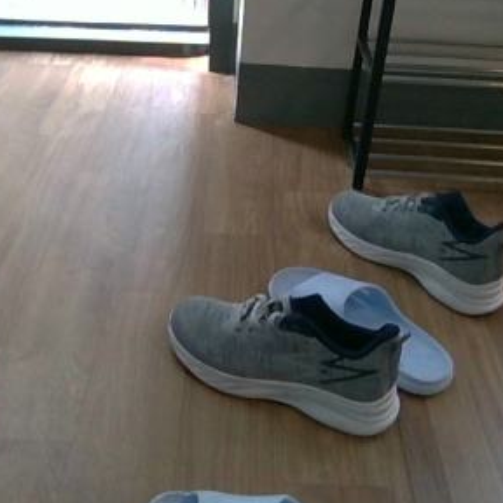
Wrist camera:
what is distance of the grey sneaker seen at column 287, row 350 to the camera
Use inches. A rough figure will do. 27 inches
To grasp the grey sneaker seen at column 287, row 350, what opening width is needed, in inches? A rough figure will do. 4 inches
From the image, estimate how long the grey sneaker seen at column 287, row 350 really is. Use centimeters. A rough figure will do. 24 centimeters
